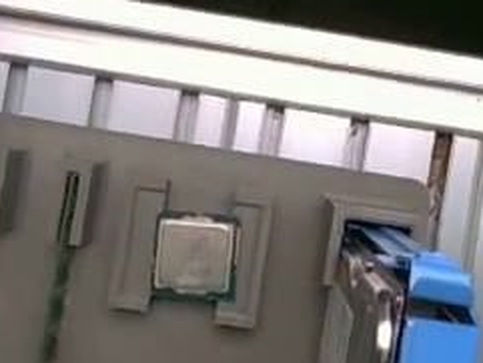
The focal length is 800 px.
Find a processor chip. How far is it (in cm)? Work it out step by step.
Pixel: (195, 251)
Endpoints: (192, 295), (199, 215)
Apparent span = √((199 - 192)² + (295 - 215)²) = 80 px
Physical span ≈ 3.5 cm
Depth = focal length × physical span / apparent span = 800 × 3.5 / 80 = 35.0 cm
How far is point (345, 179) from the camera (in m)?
0.362
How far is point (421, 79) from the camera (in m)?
0.372
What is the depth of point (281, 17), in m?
1.205
